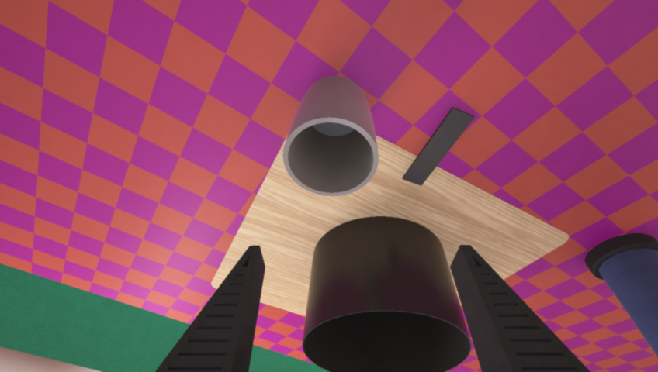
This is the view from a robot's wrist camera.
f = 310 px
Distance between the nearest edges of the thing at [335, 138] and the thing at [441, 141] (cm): 8
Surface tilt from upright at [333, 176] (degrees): 1
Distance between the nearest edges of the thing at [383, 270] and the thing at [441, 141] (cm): 7
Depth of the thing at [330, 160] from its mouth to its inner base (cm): 9
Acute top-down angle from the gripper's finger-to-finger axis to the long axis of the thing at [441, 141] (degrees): 68
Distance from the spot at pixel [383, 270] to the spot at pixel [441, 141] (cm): 16
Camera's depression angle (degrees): 50
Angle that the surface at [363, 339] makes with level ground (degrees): 90
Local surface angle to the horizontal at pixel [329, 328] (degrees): 90
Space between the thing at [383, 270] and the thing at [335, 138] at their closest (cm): 13
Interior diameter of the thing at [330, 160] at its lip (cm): 7
